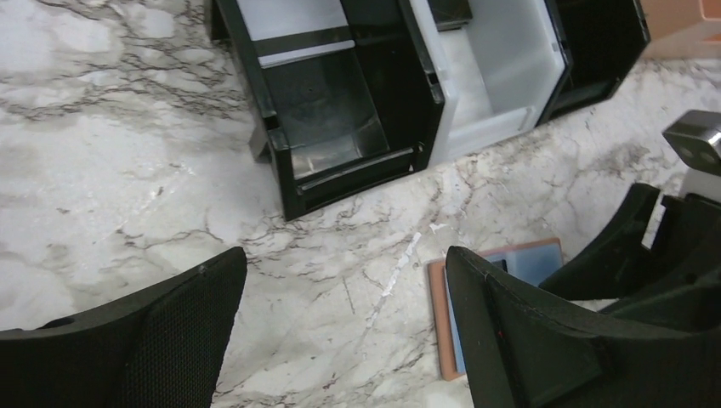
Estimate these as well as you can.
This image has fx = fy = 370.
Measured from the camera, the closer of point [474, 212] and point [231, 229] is point [231, 229].
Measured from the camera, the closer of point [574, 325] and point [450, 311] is point [574, 325].
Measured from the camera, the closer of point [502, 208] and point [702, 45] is point [502, 208].
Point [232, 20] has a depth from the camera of 198 millimetres.
